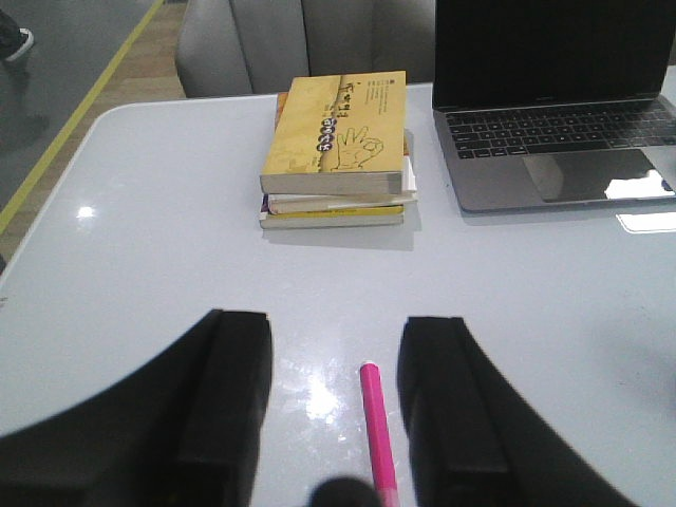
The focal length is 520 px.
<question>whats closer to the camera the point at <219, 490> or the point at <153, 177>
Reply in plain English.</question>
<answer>The point at <219, 490> is closer.</answer>
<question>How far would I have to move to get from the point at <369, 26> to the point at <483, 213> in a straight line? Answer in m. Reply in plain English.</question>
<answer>That's roughly 0.570 m.</answer>
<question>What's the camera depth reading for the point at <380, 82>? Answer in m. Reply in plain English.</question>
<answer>Estimated at 0.640 m.</answer>
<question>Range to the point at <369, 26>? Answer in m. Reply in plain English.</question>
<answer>Looks like 0.980 m.</answer>
